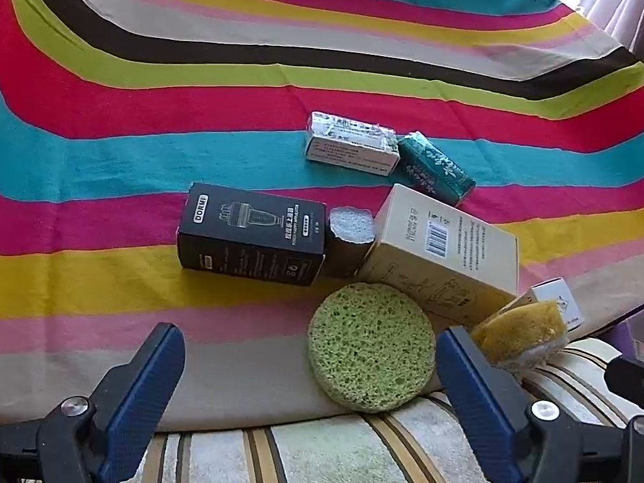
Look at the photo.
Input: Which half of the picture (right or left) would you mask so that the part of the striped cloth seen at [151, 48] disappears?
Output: left
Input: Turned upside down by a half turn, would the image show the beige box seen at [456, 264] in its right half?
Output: no
